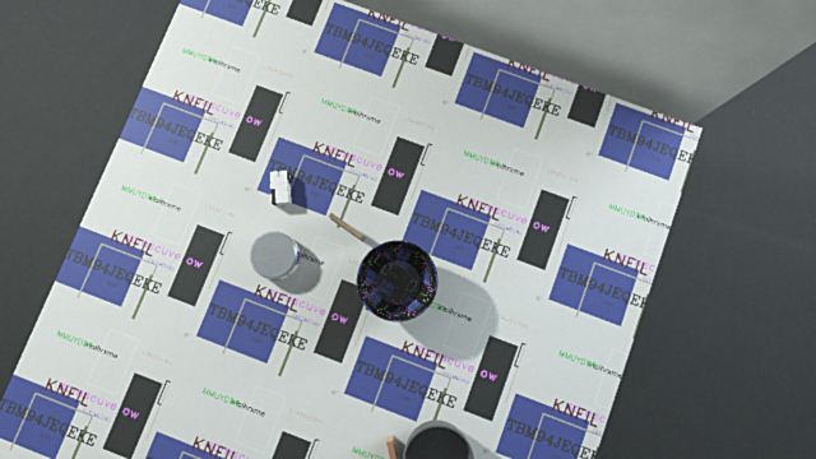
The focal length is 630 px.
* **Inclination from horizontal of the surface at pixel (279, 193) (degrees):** 0
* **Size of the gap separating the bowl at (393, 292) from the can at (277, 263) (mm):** 117
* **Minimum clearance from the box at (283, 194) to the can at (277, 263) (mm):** 51
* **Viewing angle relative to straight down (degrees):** 8
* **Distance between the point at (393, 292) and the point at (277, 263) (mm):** 211
